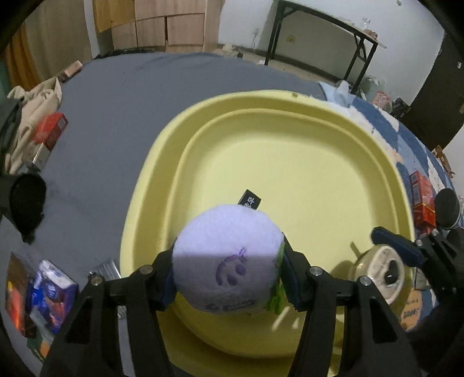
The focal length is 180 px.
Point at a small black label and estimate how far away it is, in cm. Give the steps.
Pixel: (250, 199)
Edge pixels: (241, 196), (258, 206)
Size in the image = √((258 - 241)² + (206 - 196)²) = 20 px
Real size ≈ 1.5 cm
Depth = focal length × real size / size in the image = 180 × 1.5 / 20 = 13.5 cm
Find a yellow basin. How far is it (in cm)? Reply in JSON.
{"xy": [304, 162], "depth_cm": 16.0}
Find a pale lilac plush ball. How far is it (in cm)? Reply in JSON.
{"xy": [229, 258], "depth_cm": 8.1}
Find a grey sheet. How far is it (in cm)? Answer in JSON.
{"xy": [116, 101], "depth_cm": 18.7}
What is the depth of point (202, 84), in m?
0.21
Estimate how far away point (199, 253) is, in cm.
8.3
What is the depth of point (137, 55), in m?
0.26
